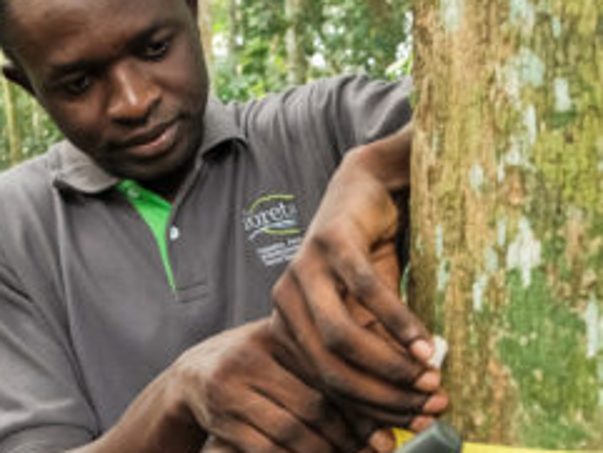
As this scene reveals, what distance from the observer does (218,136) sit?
2.05 metres

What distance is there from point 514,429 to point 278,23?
883cm

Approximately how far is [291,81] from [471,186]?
8390mm

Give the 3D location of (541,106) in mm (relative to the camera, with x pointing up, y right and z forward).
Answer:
(121, 243, 1122)

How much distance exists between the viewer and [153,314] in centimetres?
190

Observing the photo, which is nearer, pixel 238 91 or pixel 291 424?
pixel 291 424

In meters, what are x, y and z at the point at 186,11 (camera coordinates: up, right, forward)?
(0.41, -0.22, 2.05)

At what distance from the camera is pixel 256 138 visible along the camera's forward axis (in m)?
2.11

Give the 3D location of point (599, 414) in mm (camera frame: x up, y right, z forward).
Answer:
(-188, 295, 1075)

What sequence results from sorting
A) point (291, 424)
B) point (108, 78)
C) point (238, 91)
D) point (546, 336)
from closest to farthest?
1. point (546, 336)
2. point (291, 424)
3. point (108, 78)
4. point (238, 91)

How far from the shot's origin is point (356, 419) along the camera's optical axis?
1.34 metres

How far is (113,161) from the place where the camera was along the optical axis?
1981 mm

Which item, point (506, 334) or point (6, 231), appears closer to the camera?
point (506, 334)

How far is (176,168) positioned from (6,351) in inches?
18.4

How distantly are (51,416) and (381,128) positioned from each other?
788mm

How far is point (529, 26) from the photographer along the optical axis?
1.13m

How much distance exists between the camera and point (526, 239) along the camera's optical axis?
113 cm

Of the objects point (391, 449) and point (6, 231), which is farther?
point (6, 231)

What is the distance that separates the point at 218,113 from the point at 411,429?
102 cm

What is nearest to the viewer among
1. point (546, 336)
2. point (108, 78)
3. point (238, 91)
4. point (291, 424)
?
point (546, 336)

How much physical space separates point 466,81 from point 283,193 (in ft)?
2.83

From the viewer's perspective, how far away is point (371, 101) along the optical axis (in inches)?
79.8

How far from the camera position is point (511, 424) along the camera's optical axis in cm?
112
